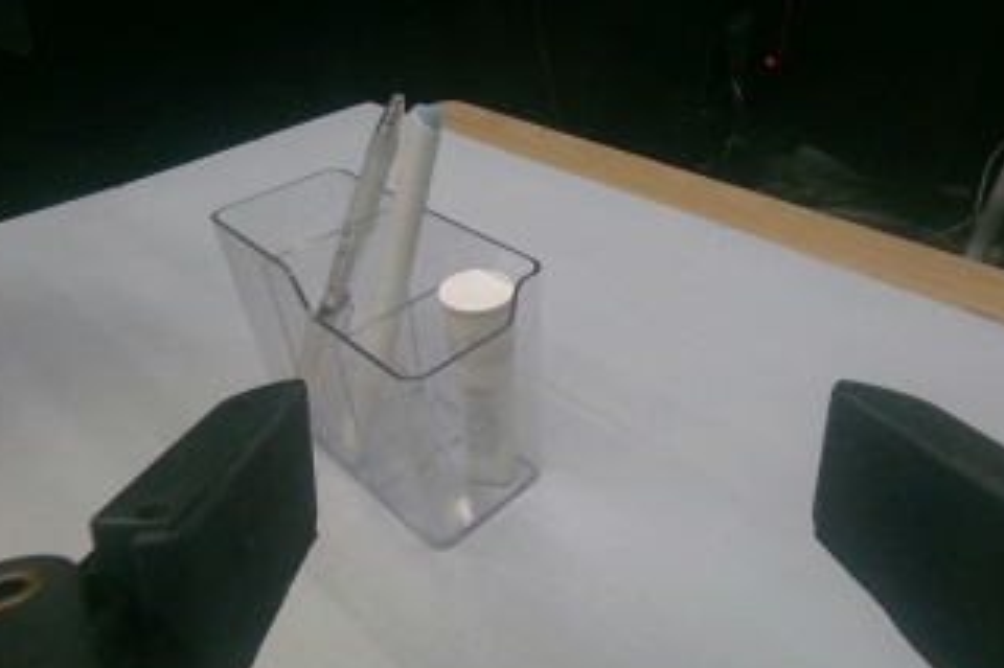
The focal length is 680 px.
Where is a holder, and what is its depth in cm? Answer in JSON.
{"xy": [421, 412], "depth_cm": 21.4}
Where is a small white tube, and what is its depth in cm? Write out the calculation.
Location: (475, 293)
Endpoints: (476, 271), (480, 481)
Size in the image = √((480 - 476)² + (481 - 271)²) = 210 px
Physical size ≈ 7.7 cm
Distance from the camera = focal length · physical size / size in the image = 680 · 7.7 / 210 = 24.9 cm
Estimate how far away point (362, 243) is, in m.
0.273
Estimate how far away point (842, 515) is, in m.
0.086
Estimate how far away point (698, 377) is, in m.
0.337
